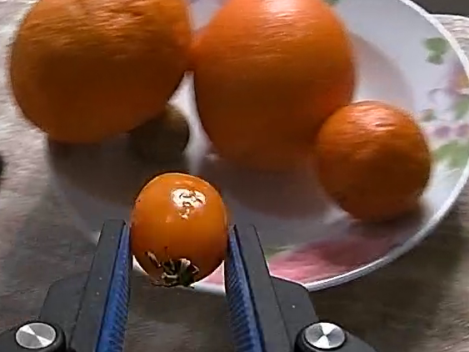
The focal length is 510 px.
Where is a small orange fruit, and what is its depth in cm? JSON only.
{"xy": [180, 219], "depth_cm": 11.3}
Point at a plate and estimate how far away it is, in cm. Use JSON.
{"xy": [411, 65], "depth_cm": 20.9}
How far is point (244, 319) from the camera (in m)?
0.087
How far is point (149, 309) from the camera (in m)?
0.179
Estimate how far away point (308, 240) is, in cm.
16.8
